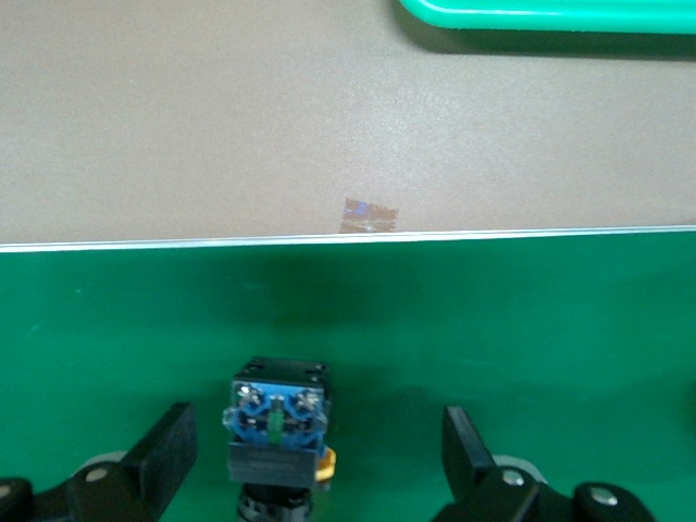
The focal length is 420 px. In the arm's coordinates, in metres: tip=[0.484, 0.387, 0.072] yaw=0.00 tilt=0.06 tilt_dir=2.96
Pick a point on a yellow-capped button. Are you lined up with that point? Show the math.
Yellow-capped button: at (277, 427)
Where the gripper would land: (323, 415)
Error right in the picture: about -0.013 m
Error up in the picture: about 0.005 m, after correcting for the viewing angle (in raw pixels, the point is below the landing spot)
Picture right, in the arm's axes = (cos(yaw), sin(yaw)) = (cos(0.00), sin(0.00)) = (1.000, 0.000)
Picture up, in the arm's axes = (-sin(yaw), cos(yaw)) = (0.000, 1.000)
Move = error right * picture right + error up * picture up = -0.013 * (1.000, 0.000) + 0.005 * (0.000, 1.000) = (-0.013, 0.005) m
Goal = tip + move = (0.484, 0.387) + (-0.013, 0.005) = (0.471, 0.392) m
Length of the move = sqrt((-0.013)^2 + 0.005^2) = 0.014 m
Lined up (within 0.02 m)? 0.014 < 0.02, so yes
